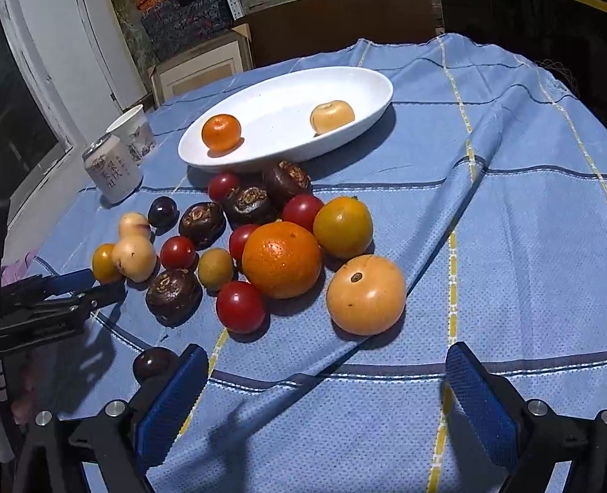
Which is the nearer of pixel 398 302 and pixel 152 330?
pixel 398 302

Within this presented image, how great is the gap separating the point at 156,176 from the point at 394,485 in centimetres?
41.9

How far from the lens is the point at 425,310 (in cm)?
15.2

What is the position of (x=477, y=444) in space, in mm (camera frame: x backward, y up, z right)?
(-97, -91, 79)

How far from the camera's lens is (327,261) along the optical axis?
193 mm

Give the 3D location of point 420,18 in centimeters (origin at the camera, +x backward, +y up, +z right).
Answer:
(-89.4, 96.4, 45.6)

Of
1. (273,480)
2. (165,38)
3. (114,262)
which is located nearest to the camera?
(273,480)

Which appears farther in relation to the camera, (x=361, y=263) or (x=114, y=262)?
(x=114, y=262)

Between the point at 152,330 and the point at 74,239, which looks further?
the point at 74,239

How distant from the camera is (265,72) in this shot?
0.574 metres

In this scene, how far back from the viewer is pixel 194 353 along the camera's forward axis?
9.8 centimetres

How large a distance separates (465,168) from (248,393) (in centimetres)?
20.7

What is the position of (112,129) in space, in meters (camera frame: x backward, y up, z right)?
(-0.369, 0.186, -0.302)

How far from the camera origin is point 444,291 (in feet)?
0.510

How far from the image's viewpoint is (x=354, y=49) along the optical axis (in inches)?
19.82

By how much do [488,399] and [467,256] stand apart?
4.56 inches

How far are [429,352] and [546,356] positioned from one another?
2.68 inches

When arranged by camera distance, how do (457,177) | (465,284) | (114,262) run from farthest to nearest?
(114,262)
(457,177)
(465,284)

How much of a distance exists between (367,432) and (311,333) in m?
0.065

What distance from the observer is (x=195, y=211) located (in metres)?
0.238

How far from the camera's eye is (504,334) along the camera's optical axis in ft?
0.413

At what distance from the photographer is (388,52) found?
47.5 cm

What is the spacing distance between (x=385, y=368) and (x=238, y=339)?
8.9cm
